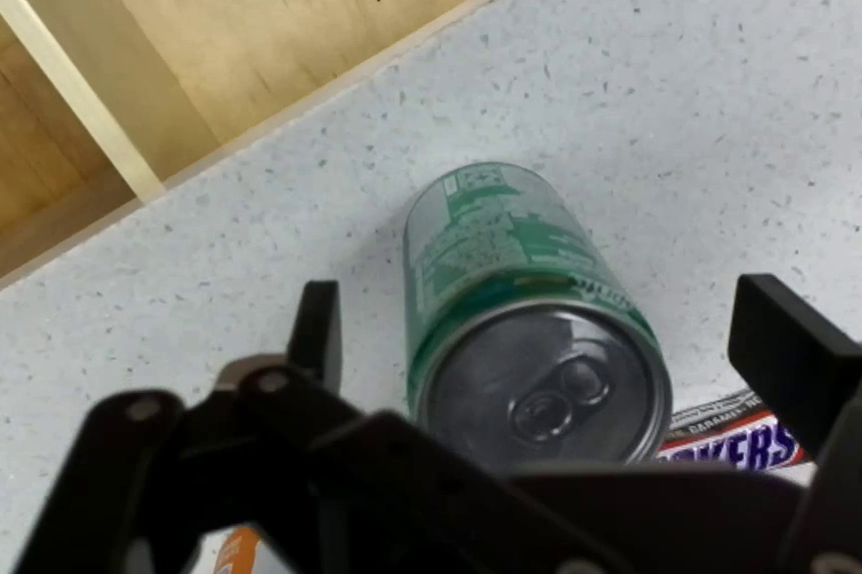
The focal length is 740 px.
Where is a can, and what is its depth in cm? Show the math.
Pixel: (537, 378)
Endpoints: (405, 325), (634, 306)
Apparent size = √((634 − 405)² + (325 − 306)²) = 230 px
Real size ≈ 5.0 cm
Depth = focal length × real size / apparent size = 740 × 5.0 / 230 = 16.1 cm
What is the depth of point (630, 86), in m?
0.233
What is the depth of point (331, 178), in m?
0.238
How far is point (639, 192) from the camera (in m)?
0.246
